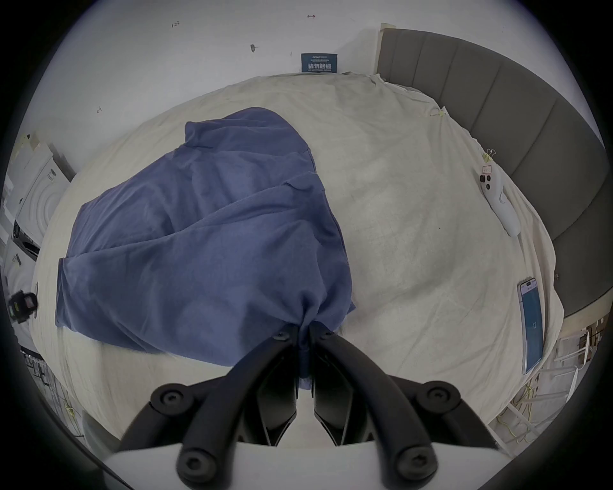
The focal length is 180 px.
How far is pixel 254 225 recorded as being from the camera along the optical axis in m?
0.167

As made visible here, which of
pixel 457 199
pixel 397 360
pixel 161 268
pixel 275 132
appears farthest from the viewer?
pixel 275 132

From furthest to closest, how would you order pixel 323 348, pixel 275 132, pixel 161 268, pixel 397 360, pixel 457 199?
1. pixel 275 132
2. pixel 457 199
3. pixel 161 268
4. pixel 397 360
5. pixel 323 348

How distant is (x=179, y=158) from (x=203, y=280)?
207 millimetres

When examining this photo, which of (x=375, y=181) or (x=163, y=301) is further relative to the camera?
(x=375, y=181)

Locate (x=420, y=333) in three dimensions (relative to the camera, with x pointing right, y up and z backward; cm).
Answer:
(10.7, -8.3, -13.5)

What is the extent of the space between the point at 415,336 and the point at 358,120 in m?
0.350

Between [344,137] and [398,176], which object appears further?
[344,137]

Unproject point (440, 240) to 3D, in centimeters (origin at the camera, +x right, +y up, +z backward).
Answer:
(15.5, 0.6, -17.4)

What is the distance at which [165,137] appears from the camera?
0.324 metres

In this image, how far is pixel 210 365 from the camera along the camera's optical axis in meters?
0.129

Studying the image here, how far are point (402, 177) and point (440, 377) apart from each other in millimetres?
242

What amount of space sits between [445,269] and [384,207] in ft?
0.327

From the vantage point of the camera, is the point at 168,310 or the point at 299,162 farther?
the point at 299,162

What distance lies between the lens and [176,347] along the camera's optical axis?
0.131 m

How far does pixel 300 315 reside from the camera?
0.386 ft

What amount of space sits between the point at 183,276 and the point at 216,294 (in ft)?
0.150

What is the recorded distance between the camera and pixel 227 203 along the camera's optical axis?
18.8 centimetres

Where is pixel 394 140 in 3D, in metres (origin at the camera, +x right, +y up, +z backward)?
(0.146, 0.175, -0.248)

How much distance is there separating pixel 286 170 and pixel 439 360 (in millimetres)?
270

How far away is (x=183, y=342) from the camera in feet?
0.437

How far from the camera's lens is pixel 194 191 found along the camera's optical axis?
197 millimetres

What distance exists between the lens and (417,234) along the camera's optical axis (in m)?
0.178
